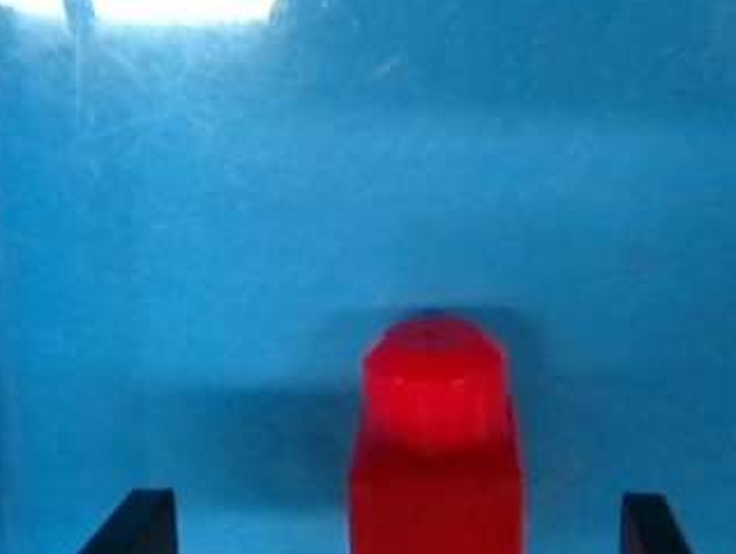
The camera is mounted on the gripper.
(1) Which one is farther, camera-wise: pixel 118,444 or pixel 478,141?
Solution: pixel 118,444
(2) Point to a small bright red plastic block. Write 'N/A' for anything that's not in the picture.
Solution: 437,504
